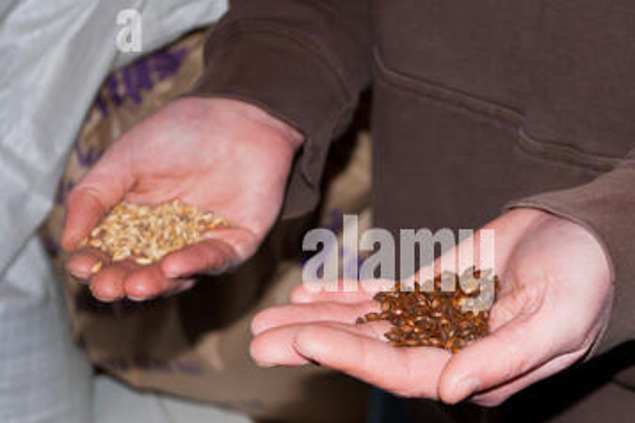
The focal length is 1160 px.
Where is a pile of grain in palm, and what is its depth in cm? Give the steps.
Position in the image: (150, 230)
Edge pixels: (86, 242), (223, 219)
Apparent span = √((223 − 86)² + (242 − 219)²) = 139 px
Real span ≈ 7.0 cm
Depth = focal length × real span ÷ apparent span = 1160 × 7.0 ÷ 139 = 58.4 cm
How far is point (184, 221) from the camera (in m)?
0.59
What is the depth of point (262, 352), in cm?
48.2
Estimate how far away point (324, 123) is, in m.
0.60
